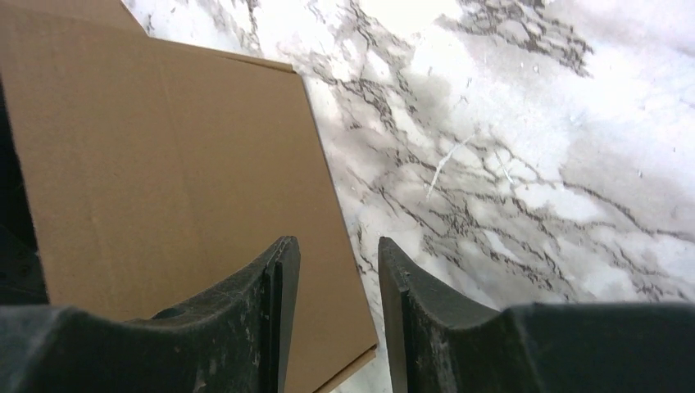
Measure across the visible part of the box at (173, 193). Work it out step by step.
Real size ≈ 13.9 cm
Endpoints: (34, 225), (324, 159)
Apparent size = √((324 - 34)² + (225 - 159)²) = 297 px
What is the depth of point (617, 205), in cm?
14.5
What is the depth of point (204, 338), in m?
0.054
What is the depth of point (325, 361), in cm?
17.6
